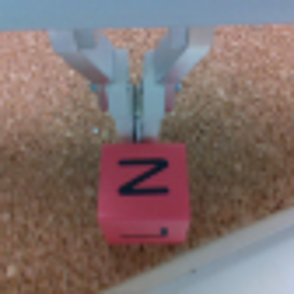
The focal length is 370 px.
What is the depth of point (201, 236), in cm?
16.9
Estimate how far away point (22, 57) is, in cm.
22.2
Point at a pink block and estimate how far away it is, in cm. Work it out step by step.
Position in the image: (141, 197)
Edge pixels: (99, 194), (187, 194)
Size in the image = 187 − 99 = 88 px
Actual size ≈ 3.3 cm
Distance from the camera = focal length × actual size / size in the image = 370 × 3.3 / 88 = 13.9 cm
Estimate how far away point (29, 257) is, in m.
0.164
